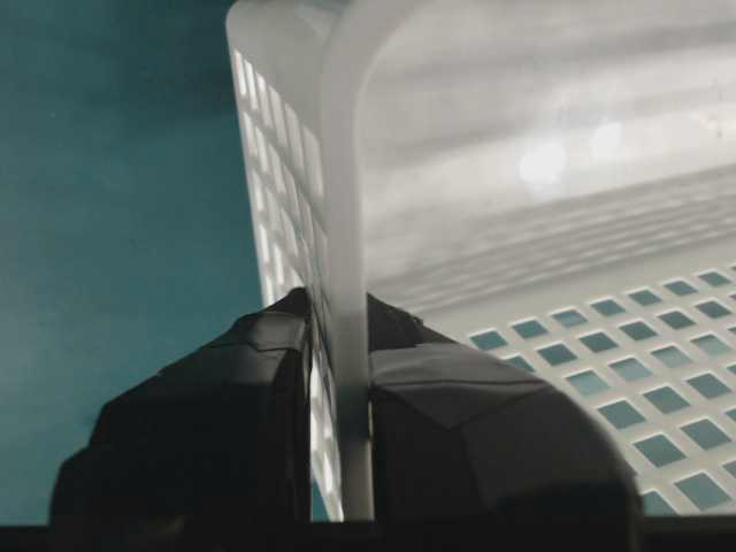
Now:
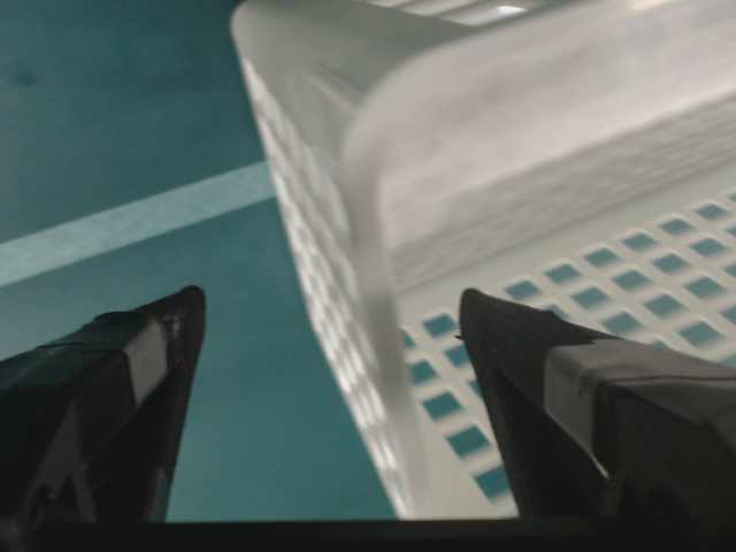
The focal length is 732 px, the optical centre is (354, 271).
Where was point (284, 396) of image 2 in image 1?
out of view
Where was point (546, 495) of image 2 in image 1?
on the gripper
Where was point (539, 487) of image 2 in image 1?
on the gripper
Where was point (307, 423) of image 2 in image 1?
out of view
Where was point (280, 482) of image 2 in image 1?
out of view
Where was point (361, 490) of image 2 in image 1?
out of view
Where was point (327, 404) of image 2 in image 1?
out of view
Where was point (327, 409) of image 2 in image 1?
out of view
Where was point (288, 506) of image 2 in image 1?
out of view
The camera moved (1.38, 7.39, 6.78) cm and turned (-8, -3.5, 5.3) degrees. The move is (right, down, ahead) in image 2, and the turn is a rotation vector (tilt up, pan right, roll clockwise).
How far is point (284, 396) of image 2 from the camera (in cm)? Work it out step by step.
Same point in image 1: out of view, so can't triangulate
Estimated depth ≈ 27.2 cm
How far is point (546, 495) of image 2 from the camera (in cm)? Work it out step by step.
Same point in image 1: it moves with the camera, so can't triangulate
Estimated depth ≈ 12.7 cm
